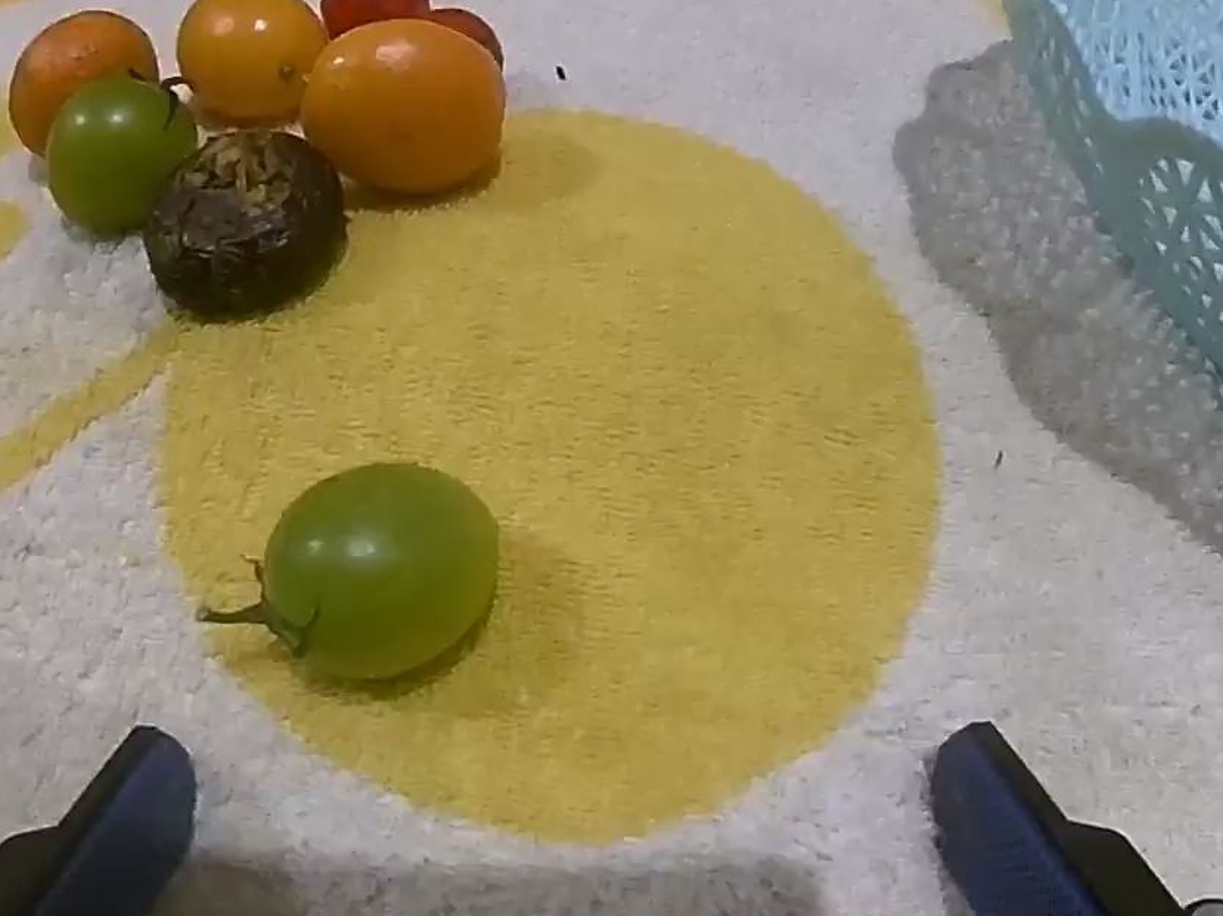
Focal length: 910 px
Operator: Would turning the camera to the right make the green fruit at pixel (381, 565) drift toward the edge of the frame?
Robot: yes
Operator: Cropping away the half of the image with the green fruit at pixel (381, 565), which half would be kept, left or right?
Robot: right
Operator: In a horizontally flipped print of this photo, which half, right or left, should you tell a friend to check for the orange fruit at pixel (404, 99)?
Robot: right
